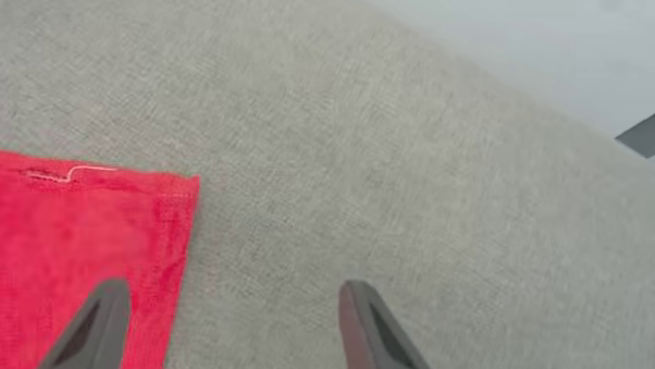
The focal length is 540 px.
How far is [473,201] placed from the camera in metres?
0.288

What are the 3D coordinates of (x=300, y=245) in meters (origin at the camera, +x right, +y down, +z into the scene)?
(-0.012, 0.028, 0.250)

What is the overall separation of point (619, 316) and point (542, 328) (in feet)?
0.142

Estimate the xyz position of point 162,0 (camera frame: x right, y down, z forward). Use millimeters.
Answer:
(-90, -101, 294)

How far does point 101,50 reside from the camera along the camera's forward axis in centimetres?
26.9

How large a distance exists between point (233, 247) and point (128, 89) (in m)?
0.097

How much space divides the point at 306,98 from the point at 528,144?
0.123 metres

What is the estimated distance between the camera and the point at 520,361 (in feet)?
0.845

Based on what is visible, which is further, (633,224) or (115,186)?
(633,224)

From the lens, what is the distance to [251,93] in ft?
0.917

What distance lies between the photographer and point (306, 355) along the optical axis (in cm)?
23.1

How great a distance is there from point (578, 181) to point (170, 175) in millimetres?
215

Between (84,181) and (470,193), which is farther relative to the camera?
(470,193)

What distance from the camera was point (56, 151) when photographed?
0.784 feet

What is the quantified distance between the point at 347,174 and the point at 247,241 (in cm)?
6.2

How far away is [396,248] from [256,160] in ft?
0.260

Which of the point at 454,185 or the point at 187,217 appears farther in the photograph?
the point at 454,185

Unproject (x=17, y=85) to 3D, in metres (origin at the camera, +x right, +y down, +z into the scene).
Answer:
(-0.152, -0.050, 0.249)

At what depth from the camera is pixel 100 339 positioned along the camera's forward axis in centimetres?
8.2

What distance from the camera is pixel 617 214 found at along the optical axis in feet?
1.016

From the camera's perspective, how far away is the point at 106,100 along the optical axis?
25.6 centimetres
